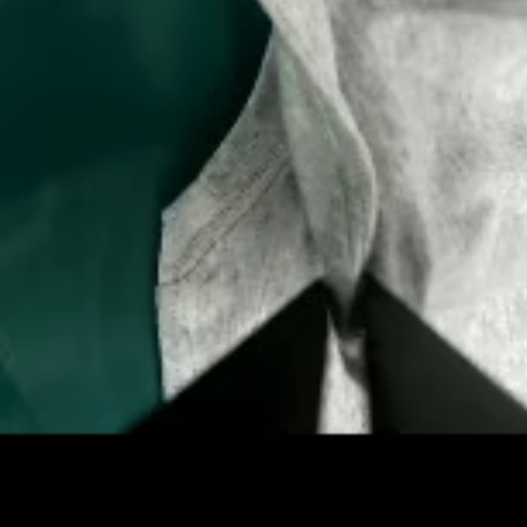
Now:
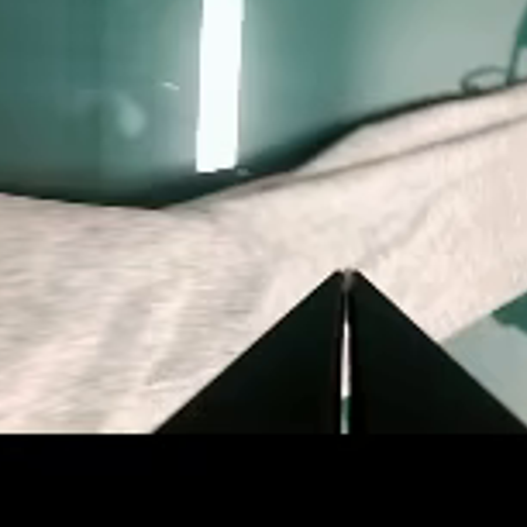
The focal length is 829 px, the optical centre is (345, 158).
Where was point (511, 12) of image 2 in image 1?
out of view
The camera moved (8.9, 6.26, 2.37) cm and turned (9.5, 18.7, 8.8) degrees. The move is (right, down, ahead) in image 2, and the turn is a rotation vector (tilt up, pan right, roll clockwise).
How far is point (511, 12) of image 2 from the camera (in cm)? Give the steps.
Same point in image 1: out of view, so can't triangulate
Depth by eye ≈ 49.1 cm
